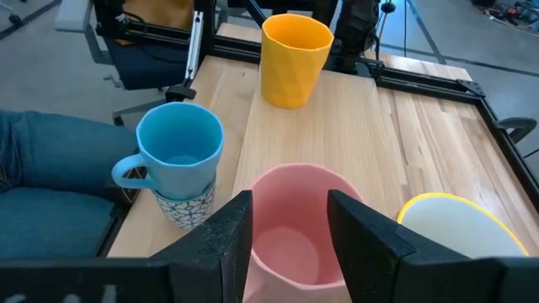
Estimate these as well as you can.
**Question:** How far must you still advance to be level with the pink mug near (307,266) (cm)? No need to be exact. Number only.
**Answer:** 10

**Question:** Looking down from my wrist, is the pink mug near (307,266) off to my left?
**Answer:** no

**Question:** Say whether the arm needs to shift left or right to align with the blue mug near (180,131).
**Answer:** left

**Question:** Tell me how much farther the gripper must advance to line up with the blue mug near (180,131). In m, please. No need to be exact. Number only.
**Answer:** 0.22

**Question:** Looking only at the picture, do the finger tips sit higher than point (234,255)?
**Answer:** yes

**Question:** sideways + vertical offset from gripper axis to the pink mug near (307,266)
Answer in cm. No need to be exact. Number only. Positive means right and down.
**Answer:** 3, 13

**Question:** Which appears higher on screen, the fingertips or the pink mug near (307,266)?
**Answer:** the fingertips

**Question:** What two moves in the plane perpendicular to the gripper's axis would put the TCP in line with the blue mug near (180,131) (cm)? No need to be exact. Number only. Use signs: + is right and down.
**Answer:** -11, 3

